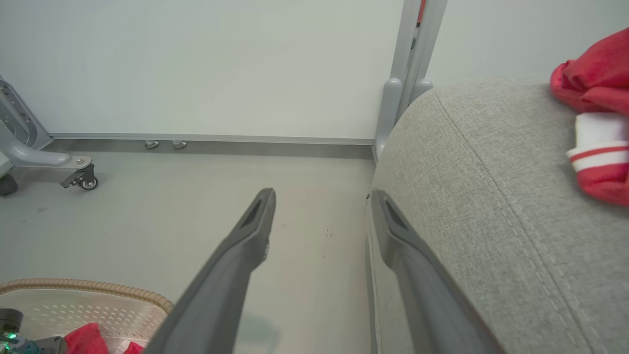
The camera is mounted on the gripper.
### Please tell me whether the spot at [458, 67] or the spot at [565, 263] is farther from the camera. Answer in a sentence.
Comparing the spot at [565, 263] and the spot at [458, 67], the more distant object is the spot at [458, 67].

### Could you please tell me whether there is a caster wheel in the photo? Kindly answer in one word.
Yes

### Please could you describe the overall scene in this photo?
Two dark gripper fingers reach into view above a pale floor, with a grey fabric-covered piece of furniture on the right and some red and white cloth resting on it. A light-coloured basket holding red items sits at the lower left. White panels with grey metal frames stand in the background, and a wheeled support is visible on the left.

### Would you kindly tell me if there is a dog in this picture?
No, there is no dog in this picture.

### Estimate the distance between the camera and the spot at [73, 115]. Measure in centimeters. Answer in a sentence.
From the lens, the spot at [73, 115] is about 59.5 centimetres away.

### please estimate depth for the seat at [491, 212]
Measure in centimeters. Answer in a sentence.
From the lens, the seat at [491, 212] is about 14.0 centimetres away.

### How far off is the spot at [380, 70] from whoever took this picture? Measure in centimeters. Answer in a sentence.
The picture puts the spot at [380, 70] at a depth of 50.0 centimetres.

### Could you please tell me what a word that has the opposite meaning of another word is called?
It is called an antonym.

